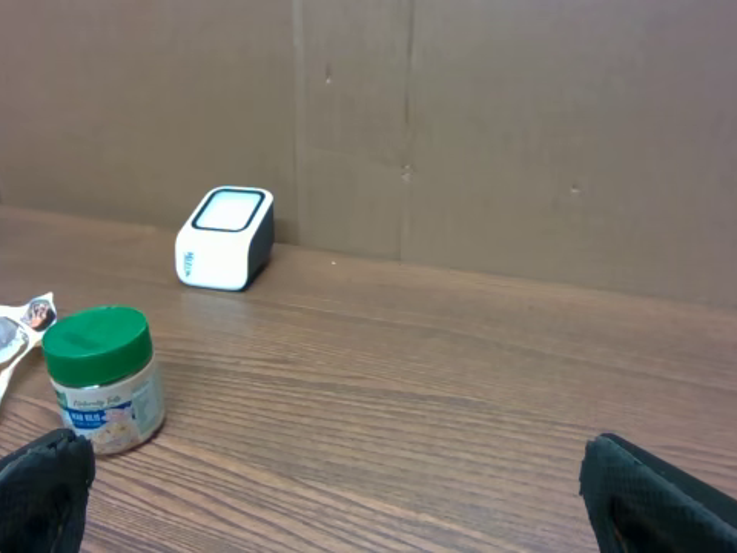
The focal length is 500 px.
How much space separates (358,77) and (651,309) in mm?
420

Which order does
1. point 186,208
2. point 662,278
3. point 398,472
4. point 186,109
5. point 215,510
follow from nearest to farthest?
1. point 215,510
2. point 398,472
3. point 662,278
4. point 186,109
5. point 186,208

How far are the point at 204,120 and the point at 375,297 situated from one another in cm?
35.4

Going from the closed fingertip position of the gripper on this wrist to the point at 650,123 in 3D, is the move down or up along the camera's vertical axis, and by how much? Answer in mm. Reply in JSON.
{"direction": "up", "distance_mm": 189}

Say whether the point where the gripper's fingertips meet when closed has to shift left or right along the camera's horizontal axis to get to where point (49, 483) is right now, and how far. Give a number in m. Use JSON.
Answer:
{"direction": "left", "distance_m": 0.048}

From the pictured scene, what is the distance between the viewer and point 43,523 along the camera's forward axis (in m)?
0.079

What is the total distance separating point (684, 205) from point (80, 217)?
0.850 metres

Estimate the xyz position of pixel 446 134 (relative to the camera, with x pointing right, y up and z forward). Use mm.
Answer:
(89, 165, 581)

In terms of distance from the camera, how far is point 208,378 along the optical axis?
0.417 metres

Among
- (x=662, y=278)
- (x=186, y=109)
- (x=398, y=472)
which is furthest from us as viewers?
(x=186, y=109)

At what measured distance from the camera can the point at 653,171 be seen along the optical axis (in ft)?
1.737

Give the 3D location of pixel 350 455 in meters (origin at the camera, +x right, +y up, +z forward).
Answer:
(-0.012, -0.124, 0.344)

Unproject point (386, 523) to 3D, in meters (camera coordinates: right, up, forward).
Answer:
(0.010, -0.146, 0.296)

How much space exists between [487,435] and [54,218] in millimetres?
764

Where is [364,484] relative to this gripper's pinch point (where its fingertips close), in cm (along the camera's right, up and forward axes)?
(0.2, -10.0, 22.6)

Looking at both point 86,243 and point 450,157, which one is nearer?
point 450,157

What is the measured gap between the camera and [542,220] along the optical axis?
0.586 m

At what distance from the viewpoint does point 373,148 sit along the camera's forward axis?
61.5cm

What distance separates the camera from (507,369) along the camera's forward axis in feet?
1.450

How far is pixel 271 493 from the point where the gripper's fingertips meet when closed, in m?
0.247

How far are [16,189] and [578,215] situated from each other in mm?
957

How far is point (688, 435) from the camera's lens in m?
0.372

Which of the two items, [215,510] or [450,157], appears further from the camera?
[450,157]

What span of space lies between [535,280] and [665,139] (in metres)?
0.201

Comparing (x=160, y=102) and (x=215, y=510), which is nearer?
(x=215, y=510)

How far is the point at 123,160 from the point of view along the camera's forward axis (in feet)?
2.499

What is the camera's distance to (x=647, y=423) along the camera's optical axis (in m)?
0.383
